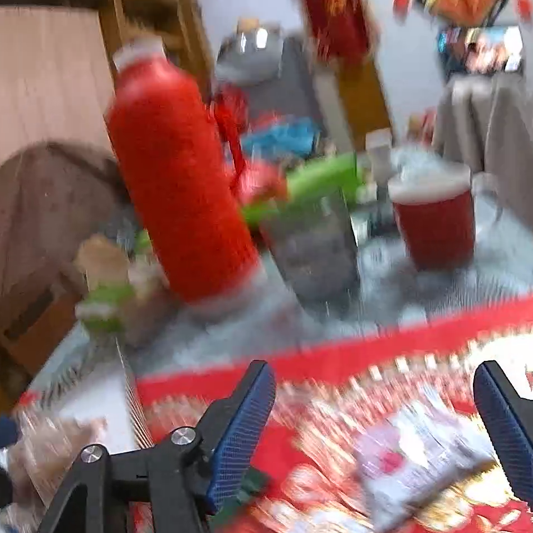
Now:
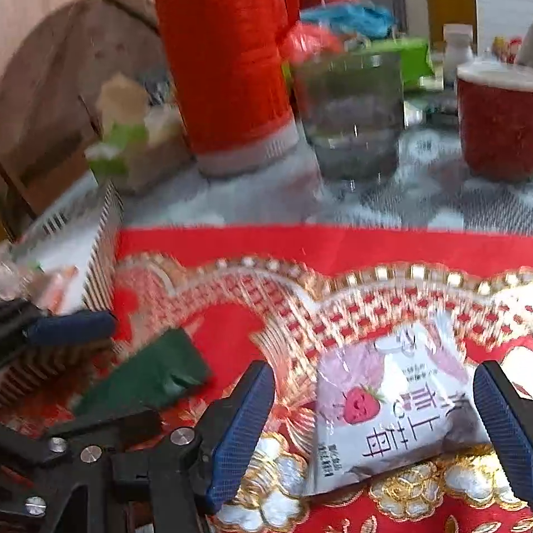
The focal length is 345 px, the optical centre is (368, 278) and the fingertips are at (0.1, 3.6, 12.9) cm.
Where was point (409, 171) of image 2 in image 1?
[371, 281]
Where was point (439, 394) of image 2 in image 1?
[443, 440]
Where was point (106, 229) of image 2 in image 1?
[129, 382]
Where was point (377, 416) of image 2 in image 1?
[404, 465]
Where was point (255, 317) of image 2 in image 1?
[288, 427]
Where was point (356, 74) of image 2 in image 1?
[309, 214]
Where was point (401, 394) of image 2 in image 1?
[417, 447]
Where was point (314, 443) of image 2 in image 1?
[366, 499]
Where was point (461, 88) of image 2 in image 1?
[397, 209]
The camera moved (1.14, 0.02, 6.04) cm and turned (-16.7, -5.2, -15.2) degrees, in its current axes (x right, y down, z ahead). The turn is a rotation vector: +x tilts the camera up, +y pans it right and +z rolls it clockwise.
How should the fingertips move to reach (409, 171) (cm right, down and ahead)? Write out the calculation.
Match in image 1: (371, 281)
Lens distortion: too large to triangulate
Depth ≈ 30.3 cm
Right of the camera ≈ 3.7 cm
Down from the camera ≈ -9.7 cm
From the fingertips = (right, down, depth) − fingertips = (3.7, -9.7, 30.3) − (0.1, 3.6, 12.9) = (3.6, -13.3, 17.4) cm
Would closing now pinch that exact spot? no
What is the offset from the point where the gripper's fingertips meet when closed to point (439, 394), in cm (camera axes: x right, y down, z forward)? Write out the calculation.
Match in image 1: (443, 440)
Lens distortion: too large to triangulate
Depth ≈ 12.3 cm
Right of the camera ≈ 2.7 cm
Down from the camera ≈ 4.4 cm
From the fingertips = (right, down, depth) − fingertips = (2.7, 4.4, 12.3) − (0.1, 3.6, 12.9) = (2.6, 0.8, -0.6) cm
Would closing now pinch that exact spot? maybe
